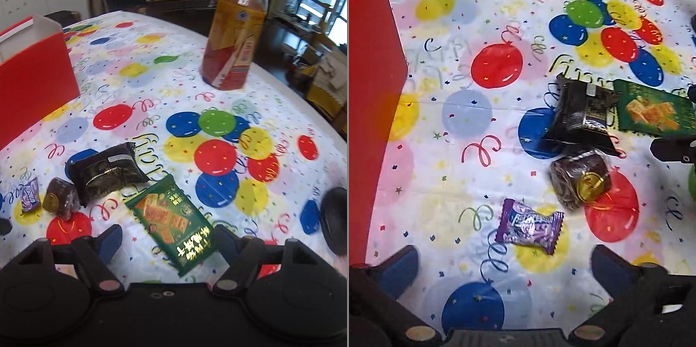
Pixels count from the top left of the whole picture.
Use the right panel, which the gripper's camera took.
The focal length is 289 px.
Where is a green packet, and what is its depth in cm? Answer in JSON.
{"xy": [655, 108], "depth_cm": 22.1}
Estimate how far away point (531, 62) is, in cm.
23.7
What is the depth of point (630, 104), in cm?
22.3
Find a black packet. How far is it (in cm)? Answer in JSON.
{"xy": [585, 115], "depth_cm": 19.0}
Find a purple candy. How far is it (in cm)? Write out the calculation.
Position in the image: (528, 227)
Edge pixels: (499, 219), (560, 234)
Apparent size = sqrt((560 - 499)^2 + (234 - 219)^2) = 63 px
Actual size: about 4.1 cm
Distance from the camera = focal length * actual size / apparent size = 289 * 4.1 / 63 = 18.8 cm
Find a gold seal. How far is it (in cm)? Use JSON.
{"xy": [583, 182], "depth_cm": 17.8}
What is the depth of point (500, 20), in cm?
25.3
